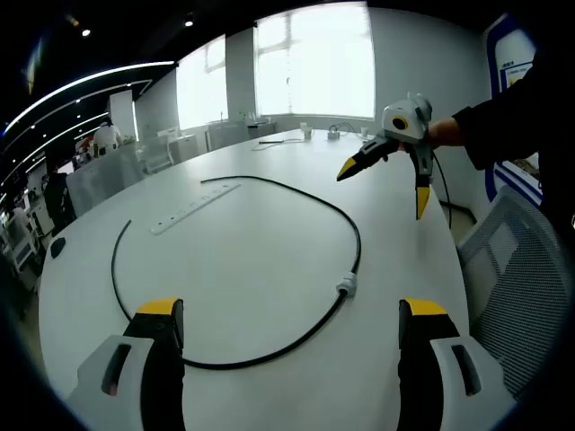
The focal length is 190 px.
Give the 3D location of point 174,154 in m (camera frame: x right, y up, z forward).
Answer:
(-2.076, 1.121, 2.816)

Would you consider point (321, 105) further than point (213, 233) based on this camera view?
Yes

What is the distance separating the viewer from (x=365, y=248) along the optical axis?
0.297 m

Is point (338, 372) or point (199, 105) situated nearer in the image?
point (338, 372)

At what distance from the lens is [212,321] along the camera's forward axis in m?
0.190

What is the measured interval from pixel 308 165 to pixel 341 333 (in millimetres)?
613

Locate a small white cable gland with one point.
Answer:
(347, 287)

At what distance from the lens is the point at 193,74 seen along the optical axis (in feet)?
8.960

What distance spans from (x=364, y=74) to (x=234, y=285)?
8.334 ft

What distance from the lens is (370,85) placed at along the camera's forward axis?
1.747m

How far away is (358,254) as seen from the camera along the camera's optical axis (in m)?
0.279

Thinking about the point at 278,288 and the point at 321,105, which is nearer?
the point at 278,288

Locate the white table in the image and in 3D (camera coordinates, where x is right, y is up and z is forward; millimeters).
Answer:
(252, 261), at (-59, -68, 282)

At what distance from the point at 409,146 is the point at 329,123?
90.57 inches

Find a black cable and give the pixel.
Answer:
[358,243]

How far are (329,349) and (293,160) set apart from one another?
2.359 ft

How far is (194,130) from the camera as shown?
3.240m

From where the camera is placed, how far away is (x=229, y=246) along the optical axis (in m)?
0.314

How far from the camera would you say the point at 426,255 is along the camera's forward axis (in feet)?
0.867

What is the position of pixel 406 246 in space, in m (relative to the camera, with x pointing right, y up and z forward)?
(0.206, -0.052, 0.290)
